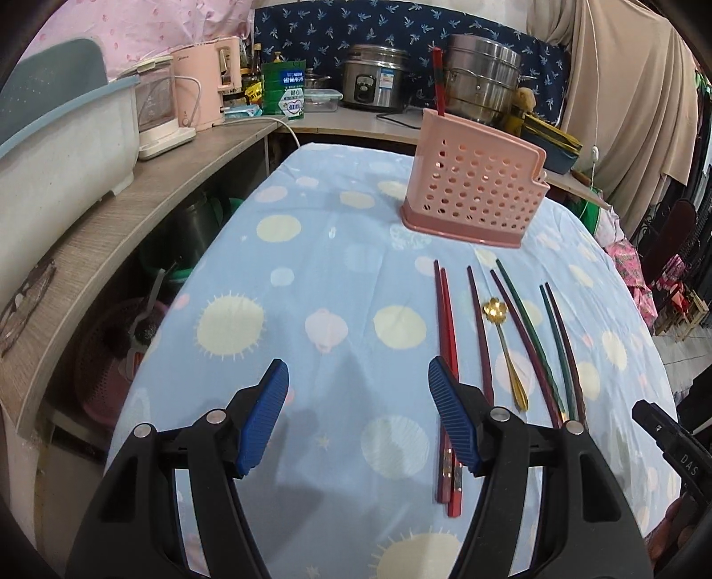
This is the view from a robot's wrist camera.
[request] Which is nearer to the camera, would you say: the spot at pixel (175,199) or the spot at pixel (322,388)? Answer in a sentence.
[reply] Between the spot at pixel (175,199) and the spot at pixel (322,388), the lens is nearest to the spot at pixel (322,388).
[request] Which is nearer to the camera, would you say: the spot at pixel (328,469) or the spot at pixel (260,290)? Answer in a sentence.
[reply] Between the spot at pixel (328,469) and the spot at pixel (260,290), the lens is nearest to the spot at pixel (328,469).
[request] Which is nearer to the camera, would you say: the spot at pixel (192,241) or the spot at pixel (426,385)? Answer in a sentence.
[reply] Between the spot at pixel (192,241) and the spot at pixel (426,385), the lens is nearest to the spot at pixel (426,385).
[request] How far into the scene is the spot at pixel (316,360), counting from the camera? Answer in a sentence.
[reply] In camera coordinates, the spot at pixel (316,360) has a depth of 0.201 m.
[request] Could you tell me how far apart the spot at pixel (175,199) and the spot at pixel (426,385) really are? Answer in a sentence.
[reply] The estimated distance from the spot at pixel (426,385) to the spot at pixel (175,199) is 0.354 m.
